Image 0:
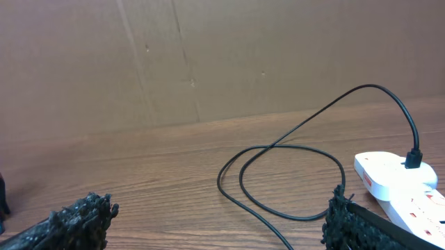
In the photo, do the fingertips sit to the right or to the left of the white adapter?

Left

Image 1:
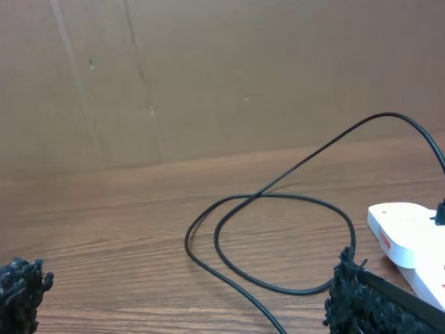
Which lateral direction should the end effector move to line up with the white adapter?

Right

